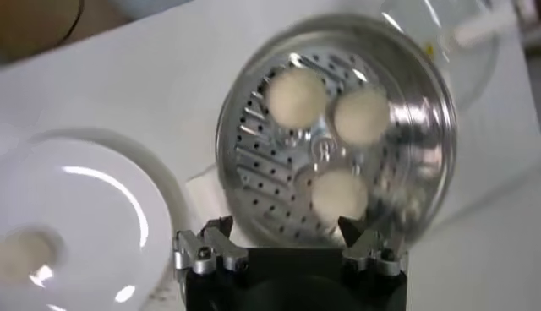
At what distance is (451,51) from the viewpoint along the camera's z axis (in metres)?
0.53

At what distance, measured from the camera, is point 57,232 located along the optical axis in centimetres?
45.2

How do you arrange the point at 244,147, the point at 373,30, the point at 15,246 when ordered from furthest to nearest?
1. the point at 15,246
2. the point at 244,147
3. the point at 373,30

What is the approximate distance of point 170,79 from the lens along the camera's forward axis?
467mm

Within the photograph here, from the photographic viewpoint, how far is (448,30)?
0.56 m

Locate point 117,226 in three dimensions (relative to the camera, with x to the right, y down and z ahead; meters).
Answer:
(-0.263, 0.113, 0.470)

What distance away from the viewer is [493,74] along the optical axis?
603mm

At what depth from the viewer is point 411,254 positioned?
60.8cm

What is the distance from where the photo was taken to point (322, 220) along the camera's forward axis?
0.39 meters

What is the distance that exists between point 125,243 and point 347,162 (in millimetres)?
392

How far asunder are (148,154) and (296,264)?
39.5cm

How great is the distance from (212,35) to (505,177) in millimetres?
716

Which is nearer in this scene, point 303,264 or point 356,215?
point 303,264

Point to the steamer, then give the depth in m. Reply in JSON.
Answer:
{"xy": [423, 101], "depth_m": 0.372}

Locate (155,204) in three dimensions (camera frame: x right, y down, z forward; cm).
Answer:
(-19.8, 7.6, 46.7)

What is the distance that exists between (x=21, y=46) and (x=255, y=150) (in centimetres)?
112.7

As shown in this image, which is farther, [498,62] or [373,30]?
[498,62]

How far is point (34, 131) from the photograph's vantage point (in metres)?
0.43
